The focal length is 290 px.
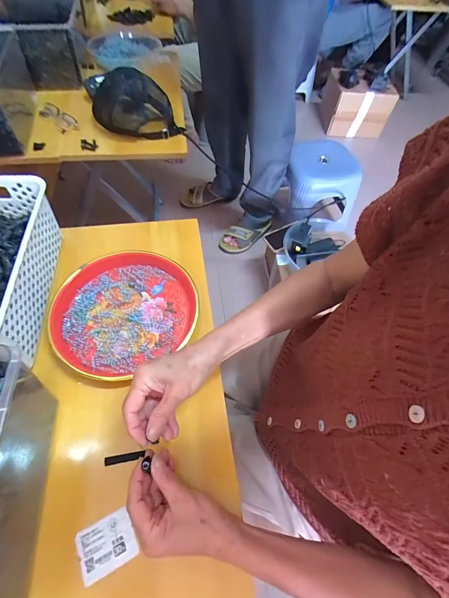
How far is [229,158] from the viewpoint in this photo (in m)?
1.16

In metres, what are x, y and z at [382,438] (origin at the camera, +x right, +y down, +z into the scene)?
(0.123, 0.109, 0.223)

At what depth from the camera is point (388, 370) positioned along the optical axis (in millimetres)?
219

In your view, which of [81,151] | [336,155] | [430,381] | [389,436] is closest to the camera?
[430,381]

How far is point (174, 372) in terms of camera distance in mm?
305

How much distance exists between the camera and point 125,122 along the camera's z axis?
26.93 inches

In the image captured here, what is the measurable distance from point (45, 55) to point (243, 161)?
0.69 metres

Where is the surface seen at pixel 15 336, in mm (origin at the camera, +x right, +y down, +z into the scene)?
(-266, 48, 365)

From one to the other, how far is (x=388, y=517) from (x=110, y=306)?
0.43 m

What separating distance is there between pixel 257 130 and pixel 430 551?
100.0 centimetres

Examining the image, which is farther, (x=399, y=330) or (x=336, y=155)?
(x=336, y=155)

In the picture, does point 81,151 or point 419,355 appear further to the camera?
point 81,151

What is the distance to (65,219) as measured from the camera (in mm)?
1550

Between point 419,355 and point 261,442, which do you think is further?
point 261,442

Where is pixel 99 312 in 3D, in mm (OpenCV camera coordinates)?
(-200, 22, 459)

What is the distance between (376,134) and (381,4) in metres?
0.67

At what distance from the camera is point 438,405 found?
181 mm

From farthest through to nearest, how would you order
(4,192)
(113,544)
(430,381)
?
(4,192)
(113,544)
(430,381)

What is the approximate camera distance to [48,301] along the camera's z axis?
0.46 m

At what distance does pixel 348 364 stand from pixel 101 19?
170.6 cm

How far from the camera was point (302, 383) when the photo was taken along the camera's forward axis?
36.5 cm

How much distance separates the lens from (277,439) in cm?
39.8

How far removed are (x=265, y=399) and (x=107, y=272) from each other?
341 mm
